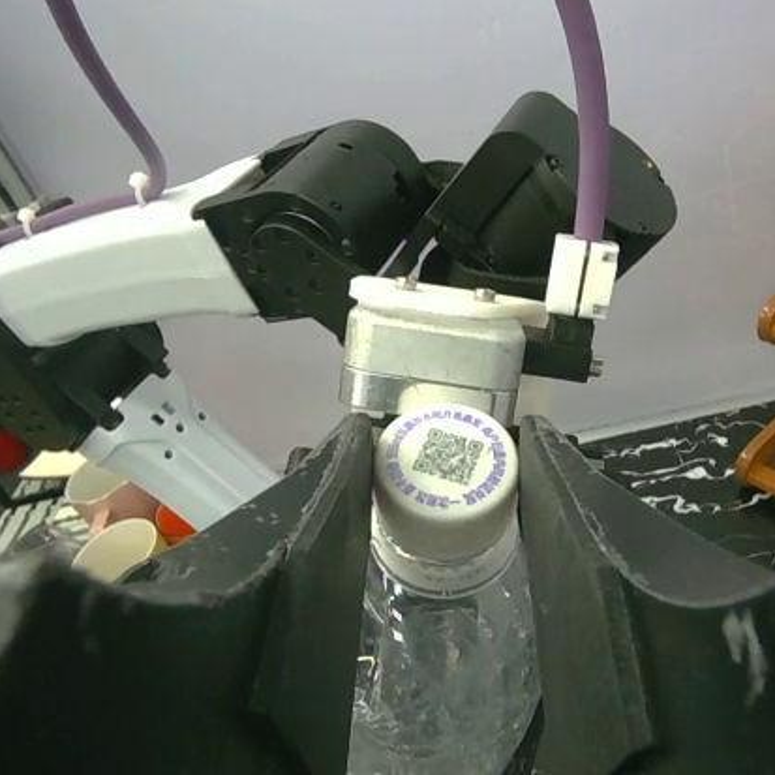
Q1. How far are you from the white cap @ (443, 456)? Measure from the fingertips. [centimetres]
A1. 0.9 cm.

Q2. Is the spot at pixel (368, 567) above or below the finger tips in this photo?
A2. Below.

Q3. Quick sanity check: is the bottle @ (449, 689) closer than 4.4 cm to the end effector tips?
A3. No.

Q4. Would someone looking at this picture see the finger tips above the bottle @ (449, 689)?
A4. Yes.

